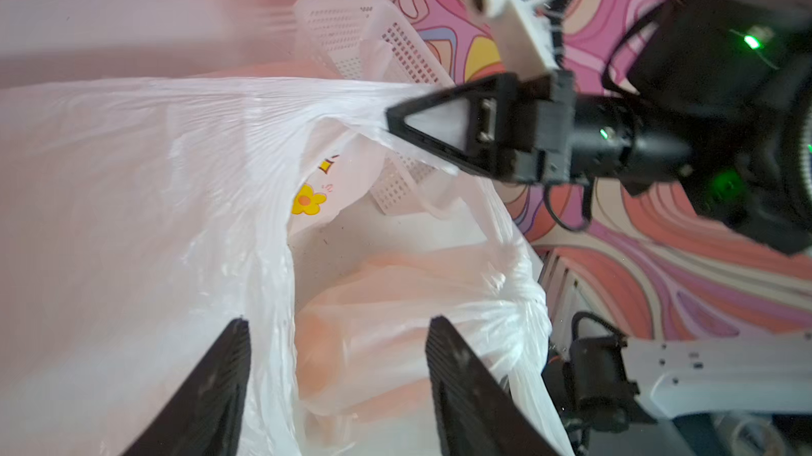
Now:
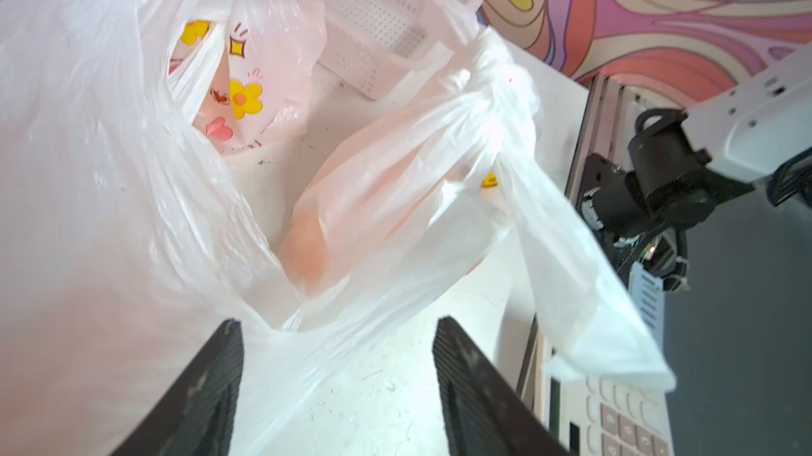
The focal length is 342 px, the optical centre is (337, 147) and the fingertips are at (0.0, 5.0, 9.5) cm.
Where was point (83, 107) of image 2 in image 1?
[240, 232]
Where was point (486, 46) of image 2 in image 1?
[520, 257]
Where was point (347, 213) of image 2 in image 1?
[370, 349]
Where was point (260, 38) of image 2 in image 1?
[345, 164]
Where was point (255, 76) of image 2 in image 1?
[326, 189]
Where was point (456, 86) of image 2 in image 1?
[495, 286]
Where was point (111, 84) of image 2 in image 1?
[267, 218]
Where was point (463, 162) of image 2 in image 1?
[489, 356]
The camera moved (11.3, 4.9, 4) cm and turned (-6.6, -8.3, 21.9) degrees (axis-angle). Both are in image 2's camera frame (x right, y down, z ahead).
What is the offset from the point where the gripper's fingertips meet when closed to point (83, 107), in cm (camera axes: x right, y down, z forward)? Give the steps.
In image 1: (240, 232)
Lens distortion: small
Corrected for the turn = (240, 232) rotated by (6.6, 8.3, -21.9) degrees = (322, 210)
Parallax in x = 322 - 83 = 239 px
Pixels from centre = 322 - 337 = -15 px
Depth = (focal length × move right - pixels from centre × move ahead) / parallax = (342 × 11.3 - (-15) × 4) / 239 = (3864.6 - (-60)) / 239 = 3924.6 / 239 = 16.4 cm
Right of the camera = (x - centre x) × depth / focal length = (83 - 337) × 16.4 / 342 = -12.2 cm
Down from the camera = (y - centre y) × depth / focal length = (107 - 147) × 16.4 / 342 = -1.9 cm
Offset = (right, down, depth) - fingertips = (-12.2, -1.9, 16.4) - (0.0, 5.0, 9.5) = (-12.2, -6.9, 6.9) cm
Between the fingers? no
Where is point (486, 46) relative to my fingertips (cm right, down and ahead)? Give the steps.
In image 1: (520, 257)
Lens distortion: small
Corrected for the turn = (520, 257) rotated by (6.6, 8.3, -21.9) degrees = (608, 133)
Parallax in x = 608 - 486 = 122 px
Pixels from centre = 608 - 337 = 271 px
Depth = (focal length × move right - pixels from centre × move ahead) / parallax = (342 × 11.3 - 271 × 4) / 122 = (3864.6 - 1084) / 122 = 2780.6 / 122 = 22.8 cm
Right of the camera ≈ 10.0 cm
Down from the camera ≈ -6.3 cm
Offset = (right, down, depth) - fingertips = (10.0, -6.3, 22.8) - (0.0, 5.0, 9.5) = (10.0, -11.3, 13.3) cm
Between the fingers? no
